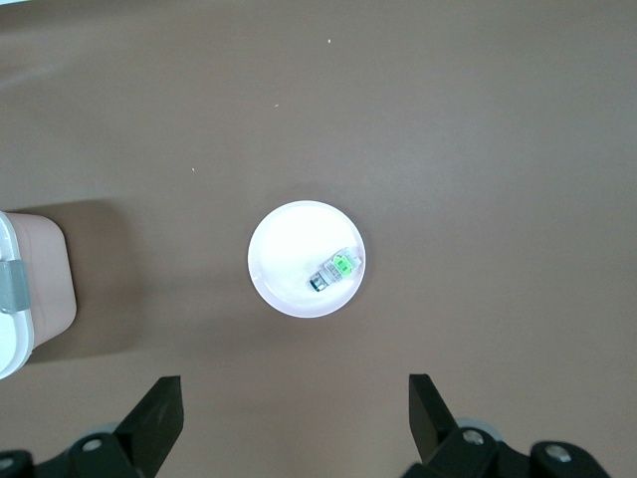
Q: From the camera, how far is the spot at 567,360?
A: Estimated at 62 centimeters.
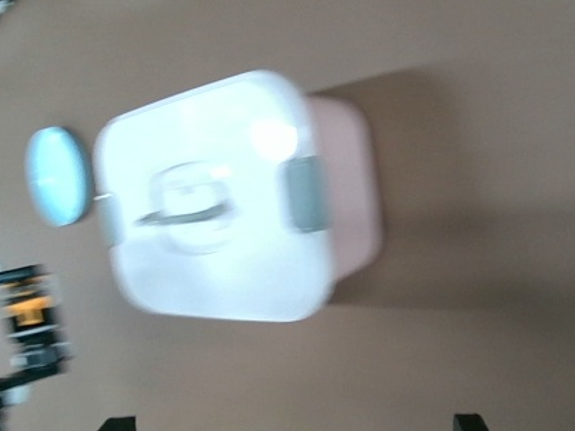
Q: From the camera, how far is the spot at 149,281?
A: Estimated at 65 centimeters.
